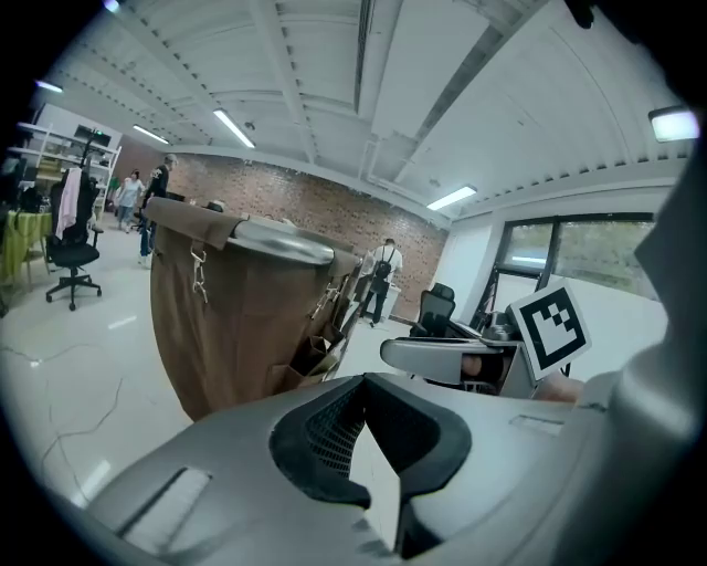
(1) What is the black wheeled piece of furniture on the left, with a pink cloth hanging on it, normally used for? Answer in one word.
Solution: Sitting
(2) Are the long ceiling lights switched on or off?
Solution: The ceiling lights are switched on.
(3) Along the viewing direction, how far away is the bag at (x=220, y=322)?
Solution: 0.15 m
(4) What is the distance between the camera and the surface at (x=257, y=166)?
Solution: 3.17 m
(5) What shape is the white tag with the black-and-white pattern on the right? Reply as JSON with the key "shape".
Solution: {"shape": "square"}
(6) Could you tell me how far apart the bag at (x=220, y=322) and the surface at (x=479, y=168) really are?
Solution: 2.97 m
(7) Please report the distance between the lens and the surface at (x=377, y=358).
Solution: 1.90 m
